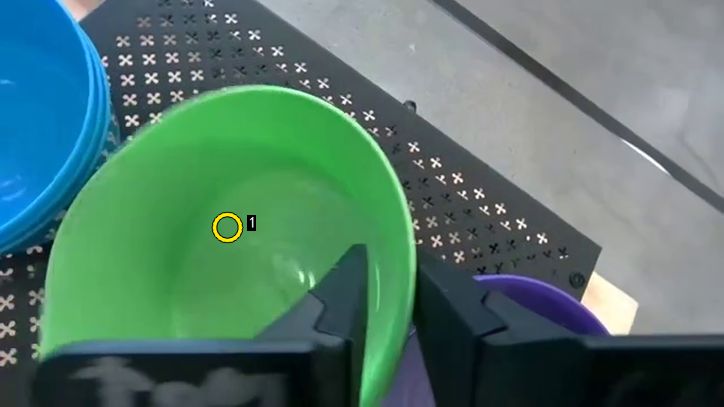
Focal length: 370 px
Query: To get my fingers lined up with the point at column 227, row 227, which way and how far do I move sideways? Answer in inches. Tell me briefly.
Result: That's 2.4 inches to the left.
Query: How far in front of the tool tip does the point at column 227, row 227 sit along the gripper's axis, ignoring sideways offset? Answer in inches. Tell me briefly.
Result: About 1.3 inches.
